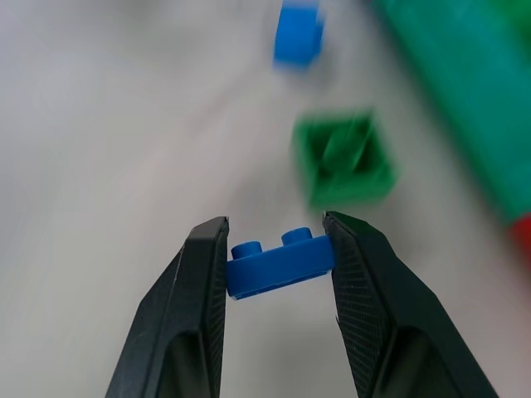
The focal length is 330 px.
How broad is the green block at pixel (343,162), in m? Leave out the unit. 0.038
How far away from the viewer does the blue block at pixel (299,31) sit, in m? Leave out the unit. 0.165
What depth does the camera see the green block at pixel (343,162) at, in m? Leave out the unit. 0.143
